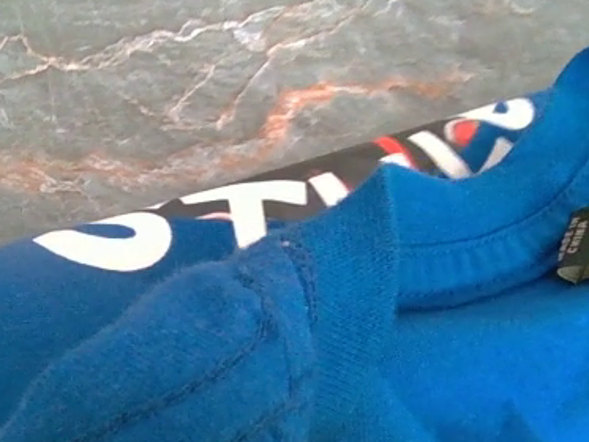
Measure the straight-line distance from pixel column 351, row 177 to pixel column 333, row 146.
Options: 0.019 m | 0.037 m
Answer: 0.037 m
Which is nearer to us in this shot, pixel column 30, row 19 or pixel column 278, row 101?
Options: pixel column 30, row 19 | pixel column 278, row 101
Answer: pixel column 30, row 19
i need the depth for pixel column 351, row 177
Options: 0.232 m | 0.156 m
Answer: 0.156 m
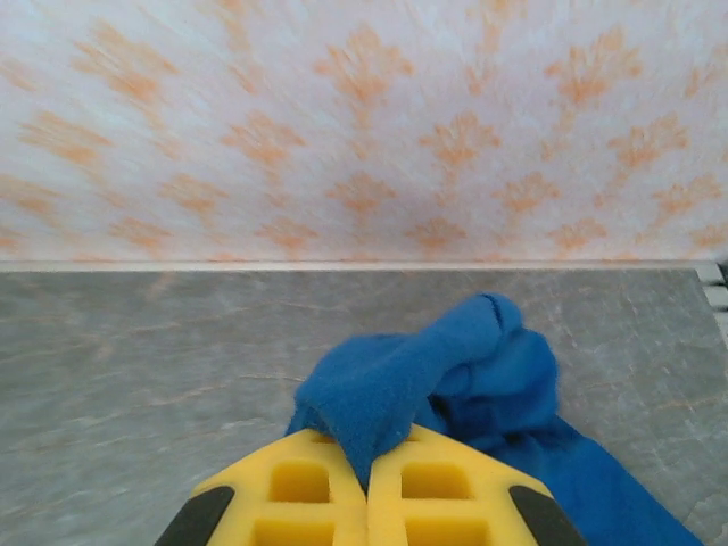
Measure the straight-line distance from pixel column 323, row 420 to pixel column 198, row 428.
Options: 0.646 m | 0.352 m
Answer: 0.352 m
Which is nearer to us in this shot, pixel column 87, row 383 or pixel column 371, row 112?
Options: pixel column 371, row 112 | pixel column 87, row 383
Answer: pixel column 371, row 112
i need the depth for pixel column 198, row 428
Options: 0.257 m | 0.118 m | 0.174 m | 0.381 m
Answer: 0.381 m
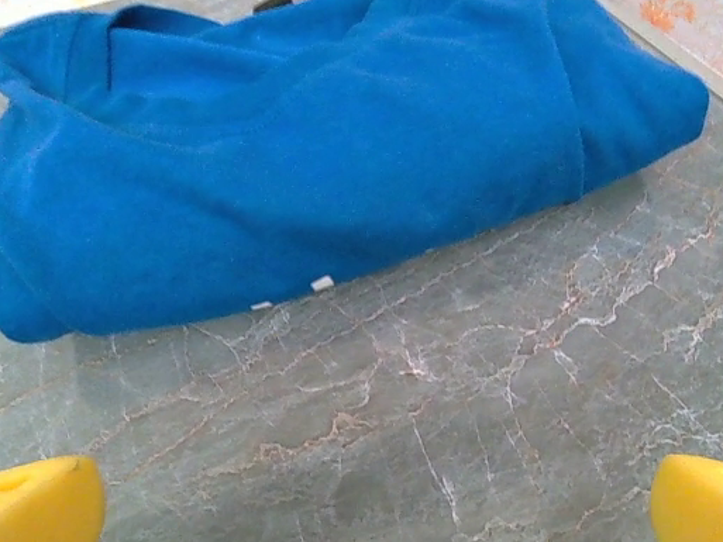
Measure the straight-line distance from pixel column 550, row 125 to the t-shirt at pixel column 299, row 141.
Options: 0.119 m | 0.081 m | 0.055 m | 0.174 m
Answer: 0.081 m
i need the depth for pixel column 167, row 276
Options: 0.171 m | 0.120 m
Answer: 0.171 m
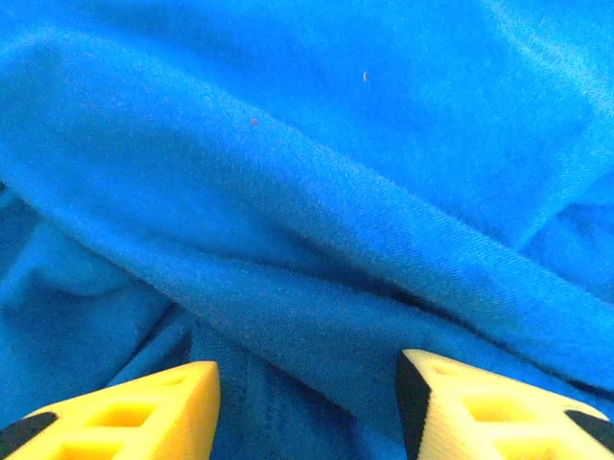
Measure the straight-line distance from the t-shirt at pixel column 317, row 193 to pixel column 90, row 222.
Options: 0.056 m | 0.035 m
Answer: 0.056 m
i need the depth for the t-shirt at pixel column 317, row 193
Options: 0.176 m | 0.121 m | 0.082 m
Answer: 0.082 m
